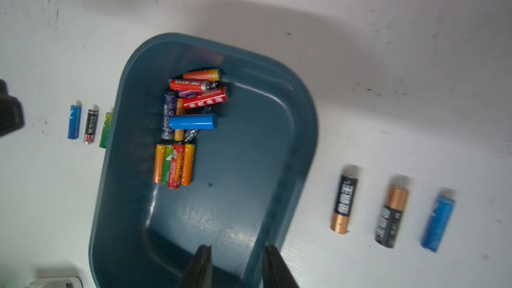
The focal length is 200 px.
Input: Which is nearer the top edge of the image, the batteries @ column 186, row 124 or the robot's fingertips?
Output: the batteries @ column 186, row 124
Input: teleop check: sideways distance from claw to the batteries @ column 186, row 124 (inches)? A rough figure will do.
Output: 2 inches left
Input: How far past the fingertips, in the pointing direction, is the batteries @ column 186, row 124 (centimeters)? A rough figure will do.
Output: 13 centimeters
